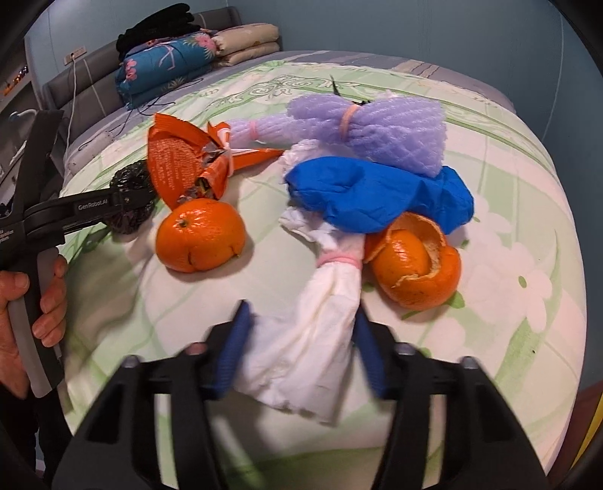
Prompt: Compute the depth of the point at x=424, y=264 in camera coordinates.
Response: Depth: 4.0 inches.

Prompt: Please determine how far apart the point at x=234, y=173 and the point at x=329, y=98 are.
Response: Just about 4.8 inches.

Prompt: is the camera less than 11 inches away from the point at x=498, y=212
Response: yes

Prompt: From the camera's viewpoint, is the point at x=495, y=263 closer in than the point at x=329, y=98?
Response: yes

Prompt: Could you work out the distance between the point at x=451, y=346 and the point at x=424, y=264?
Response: Best guess: 1.9 inches.

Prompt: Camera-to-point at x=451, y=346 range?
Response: Roughly 3.8 inches from the viewpoint.

